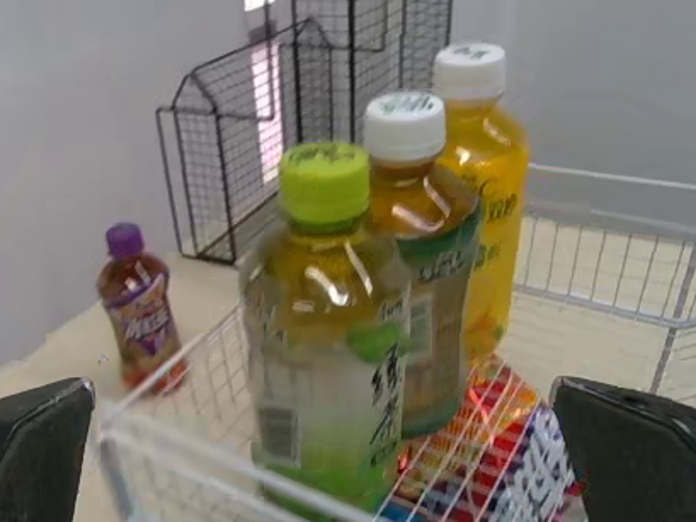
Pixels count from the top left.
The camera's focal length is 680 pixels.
the white cap at (405, 121) grip opening (inches) = 1.2
camera-to-white cap at (405, 121) distance (inches) = 9.8
